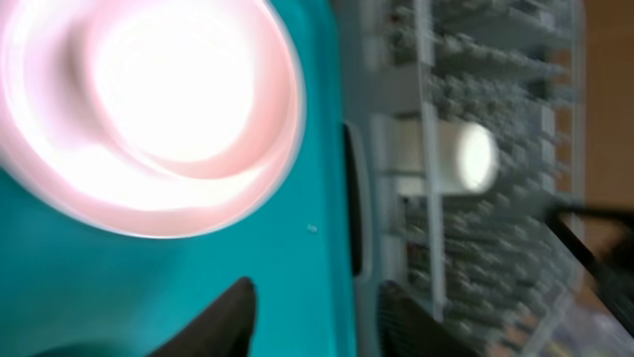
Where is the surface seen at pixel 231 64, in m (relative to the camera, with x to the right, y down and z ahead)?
(-0.064, -0.085, 0.237)

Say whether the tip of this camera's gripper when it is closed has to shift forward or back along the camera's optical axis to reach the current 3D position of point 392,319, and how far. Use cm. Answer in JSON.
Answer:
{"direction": "back", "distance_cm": 1.8}

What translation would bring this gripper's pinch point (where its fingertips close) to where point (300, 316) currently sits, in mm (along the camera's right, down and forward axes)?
(-14, 90, 195)

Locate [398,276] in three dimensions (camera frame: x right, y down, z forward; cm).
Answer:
(7.3, 8.7, 29.0)

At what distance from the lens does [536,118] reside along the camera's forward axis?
1.815ft

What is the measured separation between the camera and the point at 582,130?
2.158ft

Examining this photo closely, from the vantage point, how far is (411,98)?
250 millimetres

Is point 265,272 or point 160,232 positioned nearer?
point 160,232

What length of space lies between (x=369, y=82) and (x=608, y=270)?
229 mm

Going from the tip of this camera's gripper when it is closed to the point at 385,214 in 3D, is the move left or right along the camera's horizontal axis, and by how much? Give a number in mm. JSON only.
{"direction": "right", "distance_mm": 61}

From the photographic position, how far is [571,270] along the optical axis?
0.555m

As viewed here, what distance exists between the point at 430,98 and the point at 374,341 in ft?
0.754

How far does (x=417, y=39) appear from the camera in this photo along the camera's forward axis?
0.237 meters

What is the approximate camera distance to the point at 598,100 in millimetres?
639

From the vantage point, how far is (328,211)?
1.007 ft

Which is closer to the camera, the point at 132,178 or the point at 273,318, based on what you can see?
the point at 132,178

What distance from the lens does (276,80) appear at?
0.240 meters

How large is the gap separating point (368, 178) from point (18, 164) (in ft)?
0.770

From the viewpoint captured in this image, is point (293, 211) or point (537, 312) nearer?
point (293, 211)

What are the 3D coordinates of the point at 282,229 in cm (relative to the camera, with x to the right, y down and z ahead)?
(-3.0, 4.3, 27.6)

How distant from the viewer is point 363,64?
0.277 m

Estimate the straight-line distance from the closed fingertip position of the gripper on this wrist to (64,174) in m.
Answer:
0.162

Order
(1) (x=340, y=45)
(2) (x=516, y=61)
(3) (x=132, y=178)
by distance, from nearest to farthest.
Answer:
1. (3) (x=132, y=178)
2. (1) (x=340, y=45)
3. (2) (x=516, y=61)

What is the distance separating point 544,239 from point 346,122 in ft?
1.376

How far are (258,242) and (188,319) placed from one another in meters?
0.073

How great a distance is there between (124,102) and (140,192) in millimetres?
56

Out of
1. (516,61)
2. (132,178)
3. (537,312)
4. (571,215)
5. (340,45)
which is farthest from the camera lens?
(537,312)
